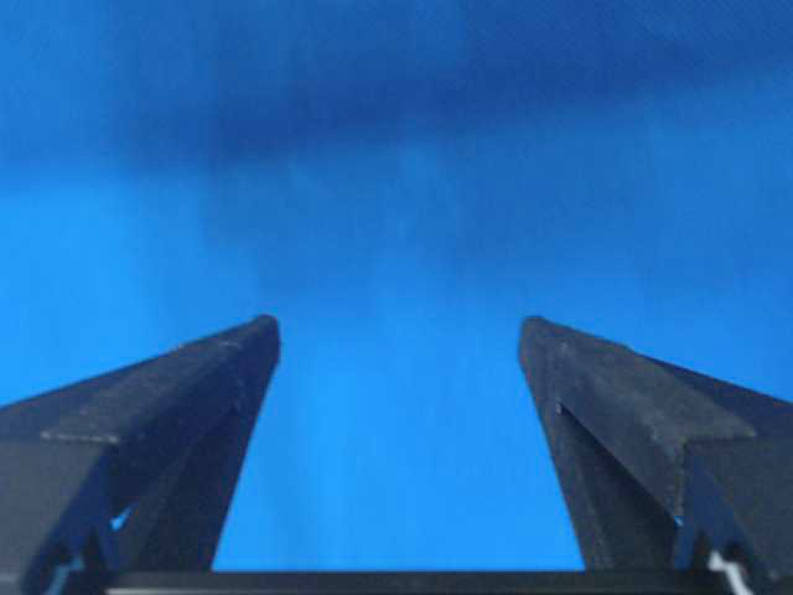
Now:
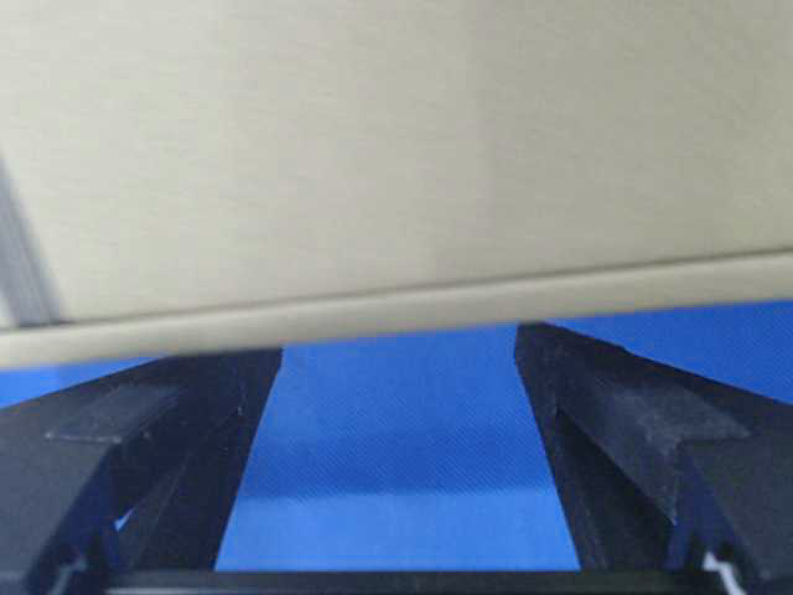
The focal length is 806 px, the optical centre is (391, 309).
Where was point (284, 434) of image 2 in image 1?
[299, 89]
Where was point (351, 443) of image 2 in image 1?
[387, 98]
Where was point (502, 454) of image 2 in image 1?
[586, 105]
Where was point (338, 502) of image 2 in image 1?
[375, 178]
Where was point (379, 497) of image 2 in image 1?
[427, 170]
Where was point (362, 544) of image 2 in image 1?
[407, 233]
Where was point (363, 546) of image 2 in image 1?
[409, 235]
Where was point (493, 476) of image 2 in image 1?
[575, 136]
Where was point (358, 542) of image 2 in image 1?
[403, 230]
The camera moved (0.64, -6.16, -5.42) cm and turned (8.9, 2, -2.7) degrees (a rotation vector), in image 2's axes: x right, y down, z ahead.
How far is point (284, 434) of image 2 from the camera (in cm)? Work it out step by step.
Same point in image 1: (299, 89)
Lens distortion: small
Corrected for the turn = (299, 89) rotated by (-8.9, -2, 2.7) degrees = (281, 214)
Parallax in y = 214 - 434 = -220 px
Pixels from centre = 214 - 309 = -95 px
Depth = (focal length · move down - pixels from centre · move ahead) / parallax = (806 · (-6.16) - (-95) · (-5.42)) / (-220) = (-4964.96 - 514.9) / (-220) = -5479.86 / (-220) = 24.9 cm
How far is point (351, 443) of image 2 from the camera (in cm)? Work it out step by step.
Same point in image 1: (387, 98)
Lens distortion: small
Corrected for the turn = (387, 98) rotated by (-8.9, -2, 2.7) degrees = (366, 227)
Parallax in y = 227 - 443 = -216 px
Pixels from centre = 227 - 309 = -82 px
Depth = (focal length · move down - pixels from centre · move ahead) / parallax = (806 · (-6.16) - (-82) · (-5.42)) / (-216) = (-4964.96 - 444.44) / (-216) = -5409.4 / (-216) = 25.0 cm
